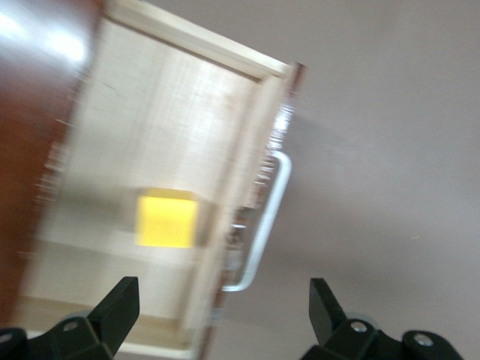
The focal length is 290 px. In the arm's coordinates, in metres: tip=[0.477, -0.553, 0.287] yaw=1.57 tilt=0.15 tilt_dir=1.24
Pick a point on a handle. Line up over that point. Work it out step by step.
Handle: pixel (274, 200)
Going straight down, the gripper lands at: (211, 219)
Gap right in the image ≈ 0.072 m
Gap up in the image ≈ 0.017 m
Image right, in the arm's axes = (cos(yaw), sin(yaw)) = (cos(1.57), sin(1.57)) = (0.001, 1.000)
Image up, in the arm's axes = (-sin(yaw), cos(yaw)) = (-1.000, 0.001)
Move = gap right × image right + gap up × image up = 0.072 × (0.001, 1.000) + 0.017 × (-1.000, 0.001) = (-0.017, 0.072) m
New position = tip + move = (0.477, -0.553) + (-0.017, 0.072) = (0.460, -0.481) m
Length of the move = √((-0.017)² + 0.072²) = 0.074 m
Already lined up (within 0.02 m)? 0.074 ≥ 0.02, so no
